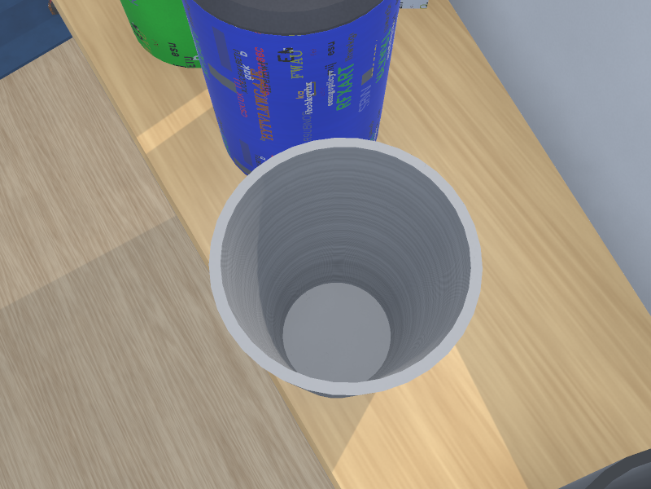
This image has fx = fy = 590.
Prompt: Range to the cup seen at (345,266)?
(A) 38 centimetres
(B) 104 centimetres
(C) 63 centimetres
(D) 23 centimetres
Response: (D) 23 centimetres

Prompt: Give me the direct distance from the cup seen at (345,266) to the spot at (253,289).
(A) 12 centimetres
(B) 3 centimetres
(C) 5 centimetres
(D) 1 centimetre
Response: (C) 5 centimetres

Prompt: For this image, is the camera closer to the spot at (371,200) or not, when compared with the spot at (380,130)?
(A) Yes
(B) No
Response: (A) Yes

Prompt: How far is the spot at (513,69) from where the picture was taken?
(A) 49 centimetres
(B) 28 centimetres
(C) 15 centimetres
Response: (B) 28 centimetres

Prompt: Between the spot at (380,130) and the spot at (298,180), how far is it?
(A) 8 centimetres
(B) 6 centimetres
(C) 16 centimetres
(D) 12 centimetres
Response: (D) 12 centimetres

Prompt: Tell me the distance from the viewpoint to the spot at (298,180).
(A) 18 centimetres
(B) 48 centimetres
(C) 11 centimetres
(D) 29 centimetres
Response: (A) 18 centimetres

